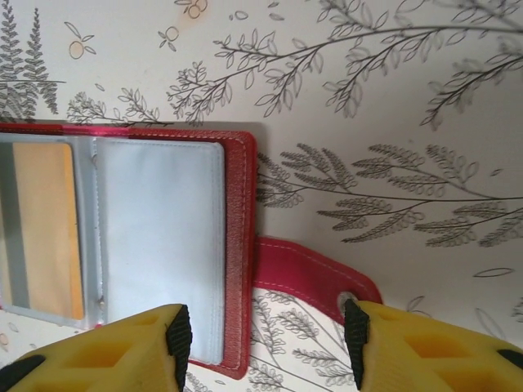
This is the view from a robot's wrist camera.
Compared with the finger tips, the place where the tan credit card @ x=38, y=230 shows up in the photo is higher.
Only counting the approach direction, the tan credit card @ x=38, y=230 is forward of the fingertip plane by 67 mm.
